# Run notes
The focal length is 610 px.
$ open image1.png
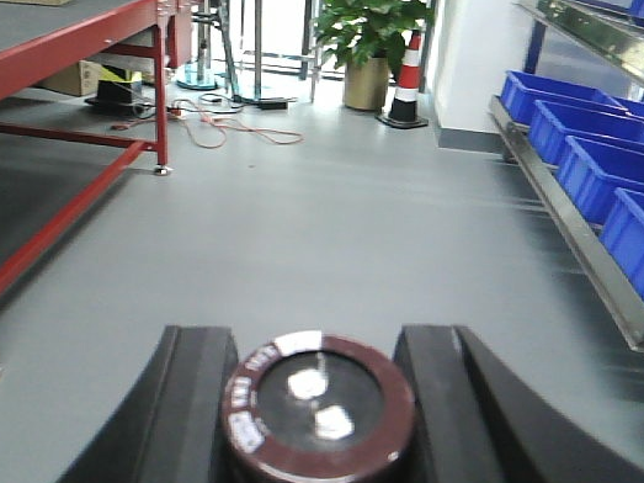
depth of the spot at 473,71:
2.9 meters
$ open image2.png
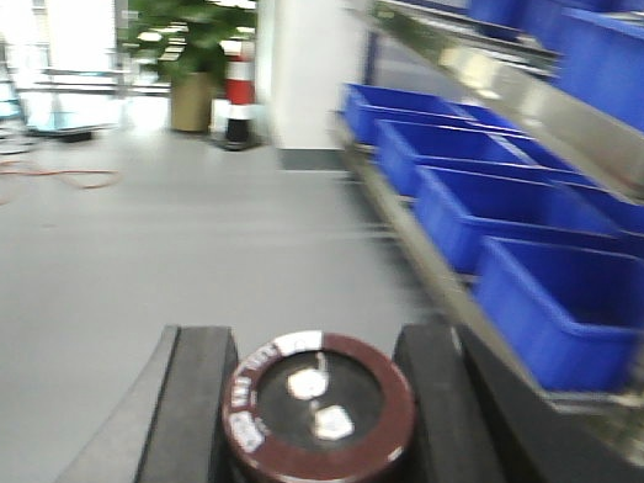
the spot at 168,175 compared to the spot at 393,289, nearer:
the spot at 393,289
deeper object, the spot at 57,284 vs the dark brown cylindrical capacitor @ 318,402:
the spot at 57,284
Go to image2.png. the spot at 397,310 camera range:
2.0 meters
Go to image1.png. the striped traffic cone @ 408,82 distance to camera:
3.3 meters
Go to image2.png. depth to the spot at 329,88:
2.9 meters
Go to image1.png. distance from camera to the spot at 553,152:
2.1 meters
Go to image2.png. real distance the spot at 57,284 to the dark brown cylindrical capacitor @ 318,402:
2.1 meters
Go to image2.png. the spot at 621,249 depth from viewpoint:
1.6 meters
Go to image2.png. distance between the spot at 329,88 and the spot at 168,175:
0.9 meters
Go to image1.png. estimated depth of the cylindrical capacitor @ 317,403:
0.1 meters
